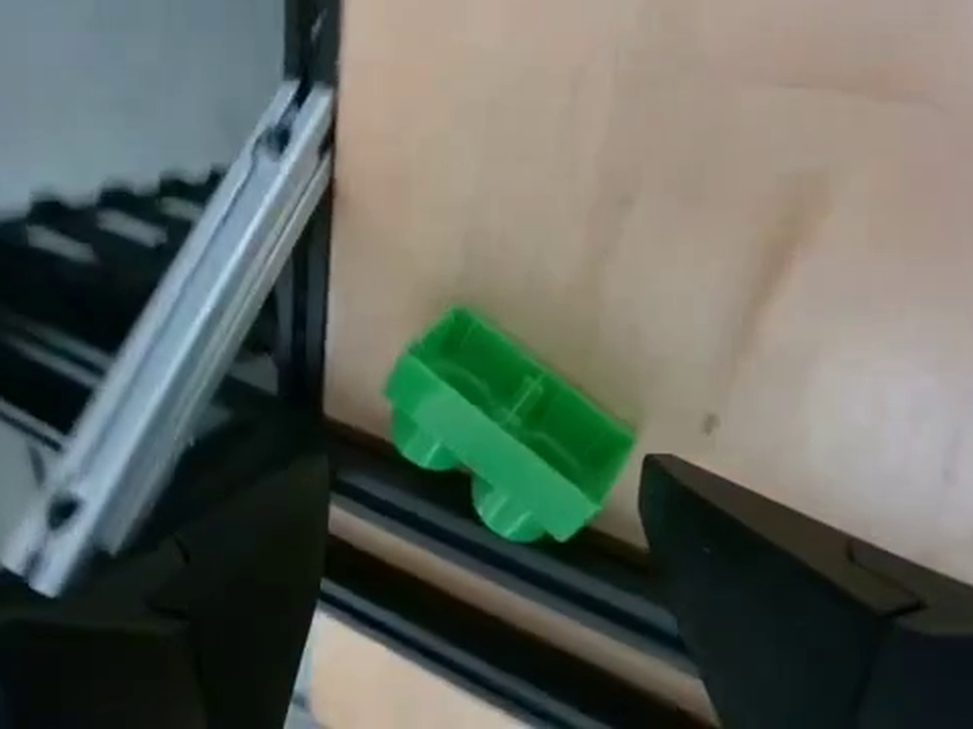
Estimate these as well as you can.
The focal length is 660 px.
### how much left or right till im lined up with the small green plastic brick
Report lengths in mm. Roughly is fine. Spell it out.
eleven millimetres right

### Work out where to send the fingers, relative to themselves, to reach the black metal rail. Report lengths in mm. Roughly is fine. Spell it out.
five millimetres left, fifty-five millimetres down, seventy-nine millimetres forward

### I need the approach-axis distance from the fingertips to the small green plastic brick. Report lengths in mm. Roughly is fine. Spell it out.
fifty-three millimetres

